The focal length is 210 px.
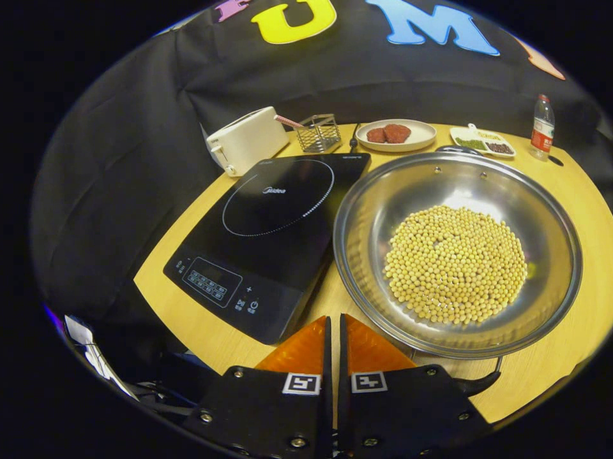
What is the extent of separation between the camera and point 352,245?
194 mm

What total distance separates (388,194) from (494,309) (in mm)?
195

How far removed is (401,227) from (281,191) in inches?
7.65

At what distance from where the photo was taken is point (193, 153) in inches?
32.70

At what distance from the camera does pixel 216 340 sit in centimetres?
21.8

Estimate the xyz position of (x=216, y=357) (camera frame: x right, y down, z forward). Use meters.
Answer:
(-0.124, 0.185, 0.197)

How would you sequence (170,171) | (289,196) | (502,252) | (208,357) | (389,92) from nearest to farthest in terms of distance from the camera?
(502,252), (208,357), (289,196), (389,92), (170,171)

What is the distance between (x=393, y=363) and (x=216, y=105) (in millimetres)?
995

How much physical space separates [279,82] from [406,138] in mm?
522

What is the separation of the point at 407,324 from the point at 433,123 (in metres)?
0.66

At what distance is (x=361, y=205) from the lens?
21.8 cm

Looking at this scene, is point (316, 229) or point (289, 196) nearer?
point (316, 229)

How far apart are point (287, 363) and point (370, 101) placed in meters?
0.73

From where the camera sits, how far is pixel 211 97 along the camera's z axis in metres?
0.63

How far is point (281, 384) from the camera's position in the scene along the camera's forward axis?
0.06 meters

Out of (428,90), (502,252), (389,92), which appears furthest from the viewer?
(389,92)

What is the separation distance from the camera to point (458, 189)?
0.702 ft

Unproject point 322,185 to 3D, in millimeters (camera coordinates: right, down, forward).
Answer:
(24, -75, 303)

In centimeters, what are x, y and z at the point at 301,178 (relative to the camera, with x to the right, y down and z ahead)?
(-0.9, -9.7, 33.7)

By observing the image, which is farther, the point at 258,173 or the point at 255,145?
the point at 255,145

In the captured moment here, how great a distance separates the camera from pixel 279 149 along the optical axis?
566 mm

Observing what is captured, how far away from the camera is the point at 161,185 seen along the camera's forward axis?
0.79 m

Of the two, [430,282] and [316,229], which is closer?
[430,282]
